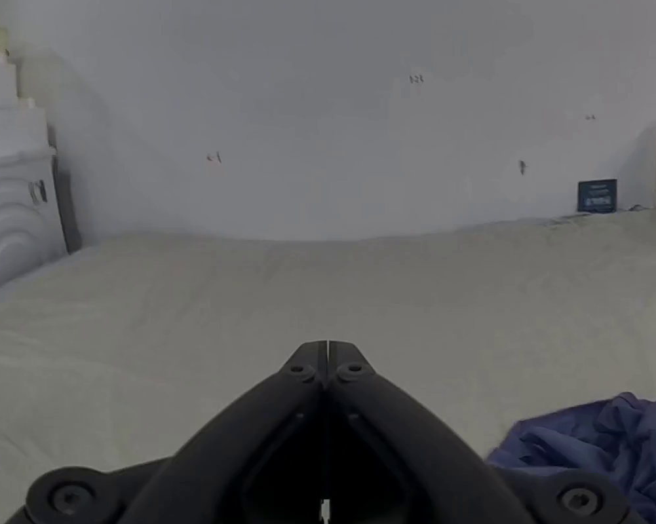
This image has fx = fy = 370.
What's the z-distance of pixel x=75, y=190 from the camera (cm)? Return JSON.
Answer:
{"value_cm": 120}
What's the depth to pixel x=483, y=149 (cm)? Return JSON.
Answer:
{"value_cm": 104}
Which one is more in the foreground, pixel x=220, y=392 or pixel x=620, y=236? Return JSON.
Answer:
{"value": "pixel x=220, y=392"}
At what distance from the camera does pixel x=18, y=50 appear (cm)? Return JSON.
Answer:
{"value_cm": 101}
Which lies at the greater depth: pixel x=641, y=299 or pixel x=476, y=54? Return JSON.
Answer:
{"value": "pixel x=476, y=54"}
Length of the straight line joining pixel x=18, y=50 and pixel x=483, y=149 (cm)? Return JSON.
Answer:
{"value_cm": 185}
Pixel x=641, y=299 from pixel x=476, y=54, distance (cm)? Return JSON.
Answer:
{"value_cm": 82}
